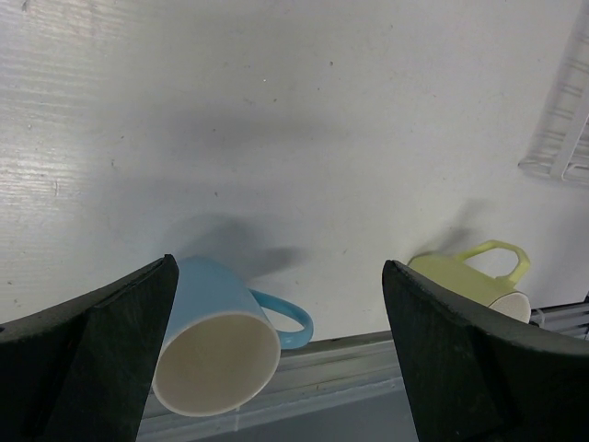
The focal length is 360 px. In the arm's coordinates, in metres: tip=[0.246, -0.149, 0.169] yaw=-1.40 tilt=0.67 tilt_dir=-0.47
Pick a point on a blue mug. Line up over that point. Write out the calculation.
Blue mug: pixel (219, 354)
Where the gripper would land: (199, 180)
Gap right in the image ≈ -0.008 m, ignoring height (the point only appears right of the landing spot because of the viewpoint)
Gap up in the image ≈ -0.121 m
Image right, in the arm's axes = (cos(yaw), sin(yaw)) = (cos(-1.40), sin(-1.40)) = (0.170, -0.985)
Image up, in the arm's axes = (-sin(yaw), cos(yaw)) = (0.985, 0.170)
Move = gap right × image right + gap up × image up = -0.008 × (0.170, -0.985) + (-0.121) × (0.985, 0.170) = (-0.121, -0.013) m
Target = tip + move = (0.246, -0.149) + (-0.121, -0.013) = (0.125, -0.162) m
Length of the move = √((-0.121)² + (-0.013)²) = 0.122 m
Lined up before the move (within 0.02 m)? 0.122 ≥ 0.02, so no
